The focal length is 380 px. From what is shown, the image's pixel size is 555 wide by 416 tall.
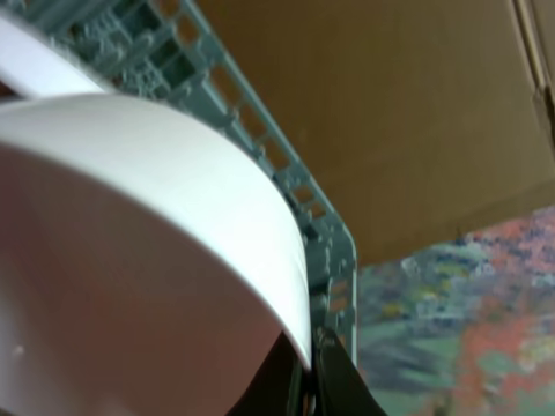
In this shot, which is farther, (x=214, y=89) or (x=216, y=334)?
(x=214, y=89)

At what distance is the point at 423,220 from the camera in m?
0.704

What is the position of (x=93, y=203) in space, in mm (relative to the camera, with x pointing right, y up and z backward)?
(-60, 1, -127)

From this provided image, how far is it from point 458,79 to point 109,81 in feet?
1.579

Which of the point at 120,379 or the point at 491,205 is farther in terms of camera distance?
the point at 491,205

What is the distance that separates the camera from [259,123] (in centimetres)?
47.7

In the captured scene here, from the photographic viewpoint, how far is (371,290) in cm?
82.8

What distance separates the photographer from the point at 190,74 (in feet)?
1.494

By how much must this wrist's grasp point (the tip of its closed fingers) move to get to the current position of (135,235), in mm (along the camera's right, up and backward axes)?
(-56, 25, -39)

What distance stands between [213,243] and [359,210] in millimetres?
673

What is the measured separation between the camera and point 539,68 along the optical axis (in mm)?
524

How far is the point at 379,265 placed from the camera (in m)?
0.785

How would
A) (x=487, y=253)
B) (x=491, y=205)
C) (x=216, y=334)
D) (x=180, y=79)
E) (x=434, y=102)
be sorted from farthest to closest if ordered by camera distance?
(x=487, y=253)
(x=491, y=205)
(x=434, y=102)
(x=180, y=79)
(x=216, y=334)

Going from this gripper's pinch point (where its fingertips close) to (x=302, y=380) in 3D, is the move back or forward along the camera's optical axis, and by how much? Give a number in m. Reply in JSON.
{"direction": "back", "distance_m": 0.025}

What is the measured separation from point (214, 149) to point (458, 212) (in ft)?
2.262

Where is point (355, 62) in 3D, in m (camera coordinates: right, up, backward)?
(0.122, 0.225, -0.573)

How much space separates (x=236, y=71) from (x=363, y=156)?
0.298 m

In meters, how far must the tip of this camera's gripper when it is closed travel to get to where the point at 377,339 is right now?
0.896

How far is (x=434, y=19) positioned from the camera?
20.43 inches

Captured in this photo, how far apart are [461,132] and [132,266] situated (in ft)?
1.967

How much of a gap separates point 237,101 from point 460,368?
873 mm

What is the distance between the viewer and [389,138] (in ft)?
2.064

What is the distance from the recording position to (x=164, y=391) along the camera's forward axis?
132 millimetres

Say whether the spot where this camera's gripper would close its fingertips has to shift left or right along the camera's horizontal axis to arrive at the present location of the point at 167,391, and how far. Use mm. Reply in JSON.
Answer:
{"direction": "left", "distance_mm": 45}

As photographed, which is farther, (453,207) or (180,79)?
(453,207)

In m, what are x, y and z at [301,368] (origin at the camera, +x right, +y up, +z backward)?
(0.005, -0.031, -0.072)

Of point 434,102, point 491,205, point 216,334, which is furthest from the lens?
point 491,205
